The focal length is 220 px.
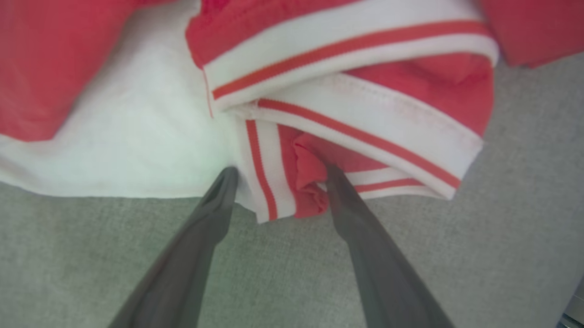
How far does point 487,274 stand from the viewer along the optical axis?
0.099m

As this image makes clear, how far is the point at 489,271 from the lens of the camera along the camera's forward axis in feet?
0.324

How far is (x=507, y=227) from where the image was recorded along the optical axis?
9.5 cm

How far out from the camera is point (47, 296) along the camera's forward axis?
88mm

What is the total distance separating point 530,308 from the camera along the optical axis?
0.111 m

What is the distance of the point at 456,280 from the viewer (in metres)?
0.098
